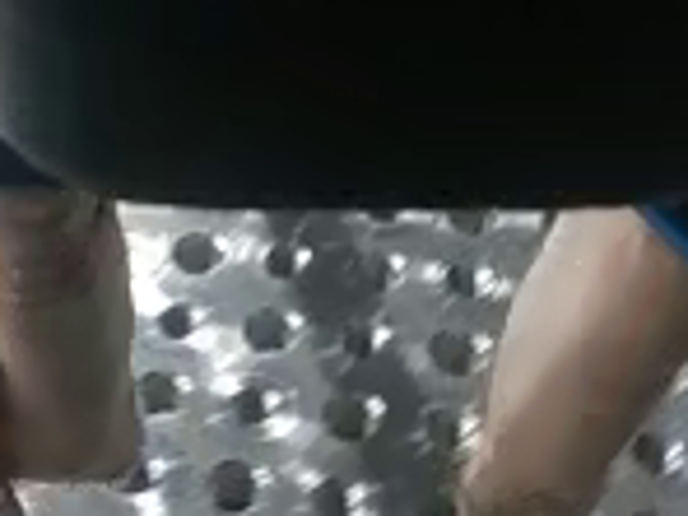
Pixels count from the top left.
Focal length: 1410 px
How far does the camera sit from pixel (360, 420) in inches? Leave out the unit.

8.0

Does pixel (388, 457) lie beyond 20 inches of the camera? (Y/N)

N

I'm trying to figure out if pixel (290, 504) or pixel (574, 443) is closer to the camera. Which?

pixel (574, 443)

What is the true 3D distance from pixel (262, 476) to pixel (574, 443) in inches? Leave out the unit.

2.3

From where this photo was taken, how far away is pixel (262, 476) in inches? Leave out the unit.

7.7

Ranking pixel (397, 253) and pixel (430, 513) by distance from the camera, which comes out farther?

pixel (397, 253)

